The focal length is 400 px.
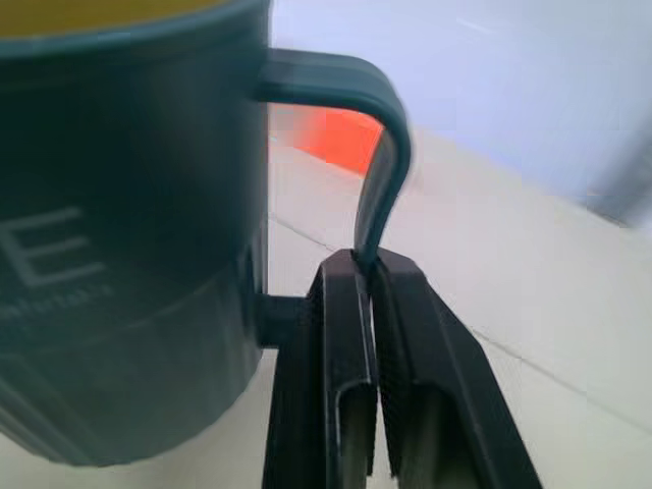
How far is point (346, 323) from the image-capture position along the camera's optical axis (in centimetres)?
6.6

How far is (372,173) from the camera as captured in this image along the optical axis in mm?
81

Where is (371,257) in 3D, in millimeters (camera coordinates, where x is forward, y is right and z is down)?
(82, 10, 3)

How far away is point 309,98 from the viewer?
65mm

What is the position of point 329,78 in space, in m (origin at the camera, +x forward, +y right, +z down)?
(0.066, 0.001, -0.027)

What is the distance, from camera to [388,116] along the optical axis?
0.066 metres

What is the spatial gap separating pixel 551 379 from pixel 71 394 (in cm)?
26.5

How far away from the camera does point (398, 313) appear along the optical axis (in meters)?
0.066

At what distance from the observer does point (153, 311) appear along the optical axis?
69 mm

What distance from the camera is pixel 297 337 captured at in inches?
2.59

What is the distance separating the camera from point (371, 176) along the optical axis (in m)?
0.082

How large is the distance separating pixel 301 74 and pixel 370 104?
0.041ft

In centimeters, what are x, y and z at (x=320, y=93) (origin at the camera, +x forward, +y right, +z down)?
(6.5, 0.0, -2.4)

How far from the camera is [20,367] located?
0.232 feet
